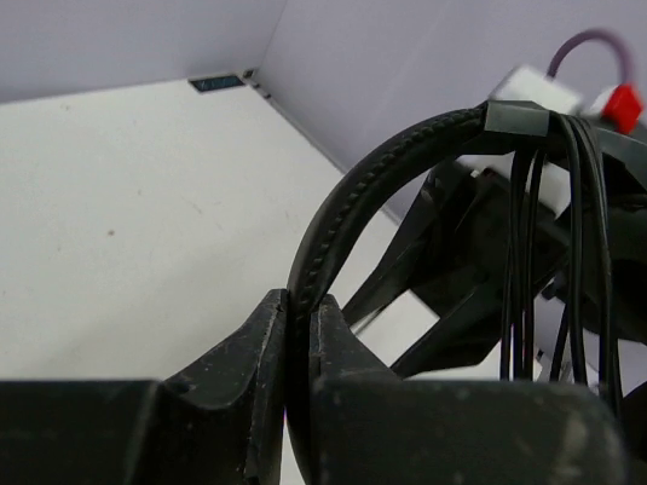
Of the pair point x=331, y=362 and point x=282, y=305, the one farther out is point x=282, y=305.
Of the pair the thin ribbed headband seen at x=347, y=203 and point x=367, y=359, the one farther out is the thin ribbed headband seen at x=347, y=203.
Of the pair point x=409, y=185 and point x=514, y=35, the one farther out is point x=409, y=185.
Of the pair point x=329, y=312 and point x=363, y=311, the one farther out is point x=363, y=311.
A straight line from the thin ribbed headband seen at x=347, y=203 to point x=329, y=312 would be 2.9 cm long.
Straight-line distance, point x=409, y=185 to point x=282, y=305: 68.3 cm.
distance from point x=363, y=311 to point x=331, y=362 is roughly 20.3 cm
